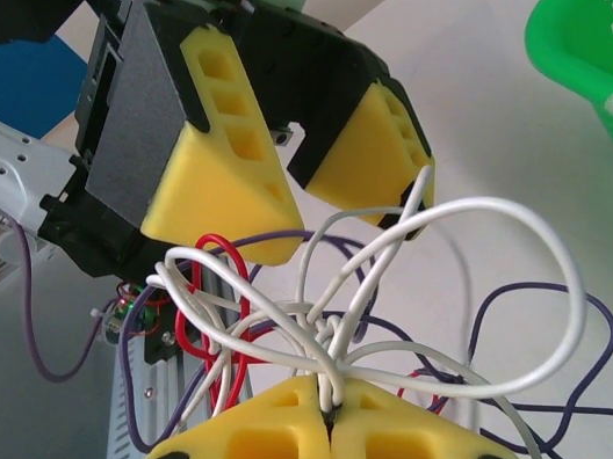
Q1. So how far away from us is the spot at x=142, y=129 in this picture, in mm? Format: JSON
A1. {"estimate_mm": 117}

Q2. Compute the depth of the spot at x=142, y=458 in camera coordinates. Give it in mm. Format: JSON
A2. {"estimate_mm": 372}

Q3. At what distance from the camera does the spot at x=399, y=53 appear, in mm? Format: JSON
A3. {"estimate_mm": 515}

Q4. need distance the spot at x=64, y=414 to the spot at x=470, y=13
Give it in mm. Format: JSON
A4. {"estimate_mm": 599}

